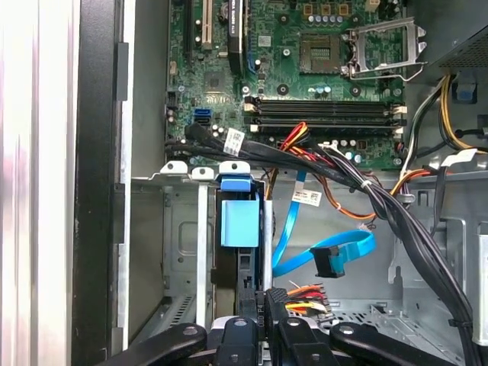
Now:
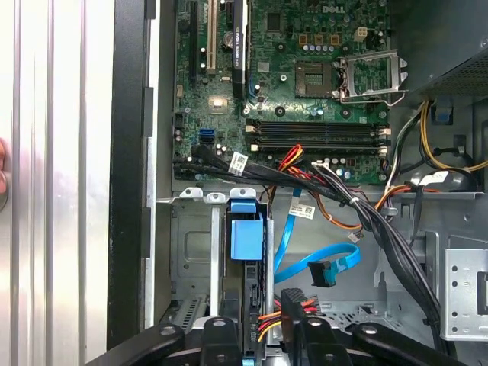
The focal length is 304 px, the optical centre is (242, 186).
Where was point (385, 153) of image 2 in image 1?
[400, 134]
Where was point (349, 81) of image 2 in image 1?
[359, 56]
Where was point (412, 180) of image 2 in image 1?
[430, 164]
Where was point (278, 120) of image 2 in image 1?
[281, 99]
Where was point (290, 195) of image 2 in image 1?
[294, 181]
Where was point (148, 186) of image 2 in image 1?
[122, 158]
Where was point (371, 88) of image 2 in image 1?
[384, 62]
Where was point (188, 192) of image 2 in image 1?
[170, 166]
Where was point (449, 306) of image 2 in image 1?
[483, 305]
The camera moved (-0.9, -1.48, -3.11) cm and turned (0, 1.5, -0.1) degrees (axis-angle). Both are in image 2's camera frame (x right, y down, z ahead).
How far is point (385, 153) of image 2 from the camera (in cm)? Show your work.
Match in image 1: (400, 134)
Lens distortion: small
With the camera's turn undone = (400, 134) rotated by (0, -1.5, 0.1) degrees = (390, 135)
Parallax in y = 135 - 153 = -18 px
Pixels from centre = 135 - 186 = -51 px
Depth = (focal length × move down - pixels from centre × move ahead) / parallax = (304 × (-1.48) - (-51) × (-3.11)) / (-18) = (-449.92 - 158.61) / (-18) = -608.53 / (-18) = 33.8 cm
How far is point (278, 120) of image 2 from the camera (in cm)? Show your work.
Match in image 1: (281, 99)
Lens distortion: small
With the camera's turn undone = (281, 99) rotated by (0, -1.5, 0.1) degrees = (273, 99)
Parallax in y = 99 - 120 = -21 px
Pixels from centre = 99 - 186 = -87 px
Depth = (focal length × move down - pixels from centre × move ahead) / parallax = (304 × (-1.48) - (-87) × (-3.11)) / (-21) = (-449.92 - 270.57) / (-21) = -720.49 / (-21) = 34.3 cm
